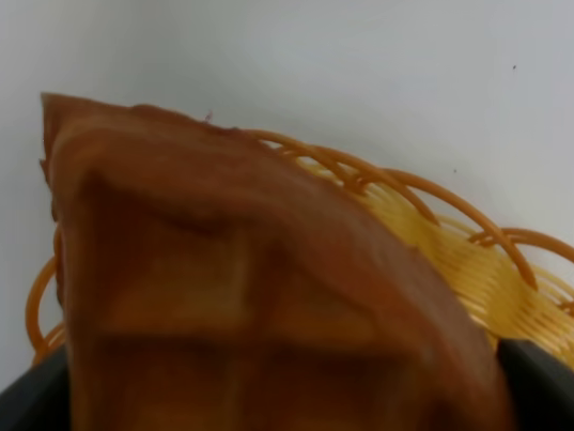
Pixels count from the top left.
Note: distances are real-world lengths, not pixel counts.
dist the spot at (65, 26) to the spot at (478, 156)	16.0 centimetres.
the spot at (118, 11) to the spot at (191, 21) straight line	3.0 centimetres.
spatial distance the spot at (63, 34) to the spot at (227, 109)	7.2 centimetres.
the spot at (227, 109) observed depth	23.4 centimetres.
